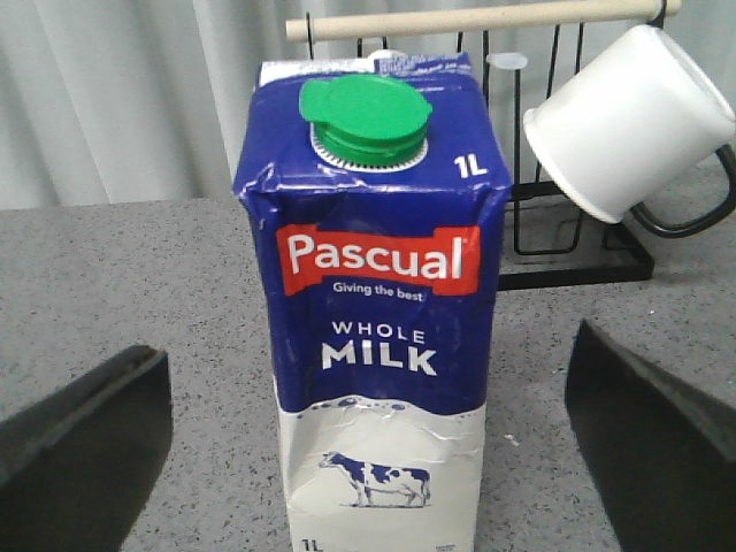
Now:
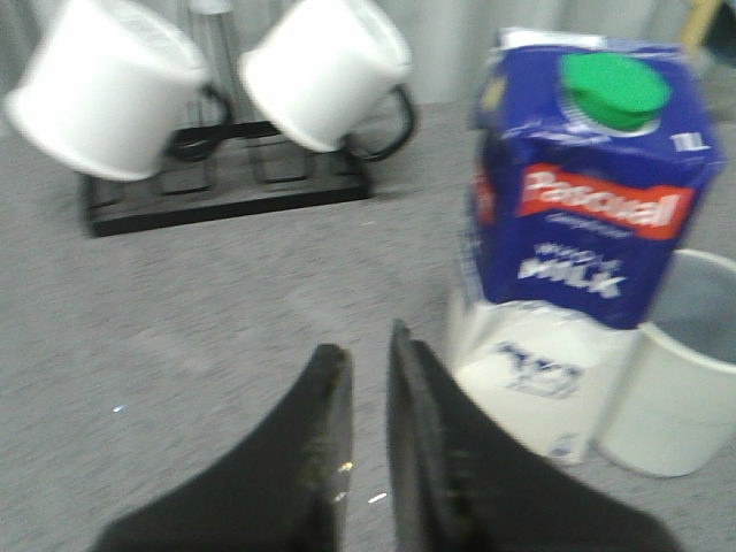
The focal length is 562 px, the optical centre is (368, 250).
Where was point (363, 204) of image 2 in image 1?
[645, 287]
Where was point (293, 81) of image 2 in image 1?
[589, 141]
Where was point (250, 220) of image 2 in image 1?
[505, 296]
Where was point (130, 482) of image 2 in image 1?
out of view
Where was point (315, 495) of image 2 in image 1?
on the gripper
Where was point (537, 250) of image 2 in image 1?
moved
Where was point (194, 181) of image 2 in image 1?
hidden
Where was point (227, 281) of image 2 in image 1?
hidden
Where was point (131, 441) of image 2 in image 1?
out of view
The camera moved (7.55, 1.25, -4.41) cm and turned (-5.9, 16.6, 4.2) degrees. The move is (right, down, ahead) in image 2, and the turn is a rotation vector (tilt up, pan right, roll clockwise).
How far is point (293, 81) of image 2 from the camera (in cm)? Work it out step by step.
In image 1: (589, 141)
Lens distortion: small
Corrected for the turn = (589, 141) rotated by (5.9, -16.6, -4.2) degrees = (409, 79)
Shift in x = 409 - 293 = 116 px
Pixels from centre = 409 - 368 = 41 px
Depth = (focal length * move right - pixels from centre * move ahead) / shift = (562 * 7.55 - 41 * (-4.41)) / 116 = (4243.1 - (-180.81)) / 116 = 4423.91 / 116 = 38.1 cm
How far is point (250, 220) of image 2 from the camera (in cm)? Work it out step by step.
In image 1: (505, 296)
Lens distortion: small
Corrected for the turn = (505, 296) rotated by (5.9, -16.6, -4.2) degrees = (340, 233)
Shift in x = 340 - 250 = 90 px
Pixels from centre = 340 - 368 = -28 px
Depth = (focal length * move right - pixels from centre * move ahead) / shift = (562 * 7.55 - (-28) * (-4.41)) / 90 = (4243.1 - 123.48) / 90 = 4119.62 / 90 = 45.8 cm
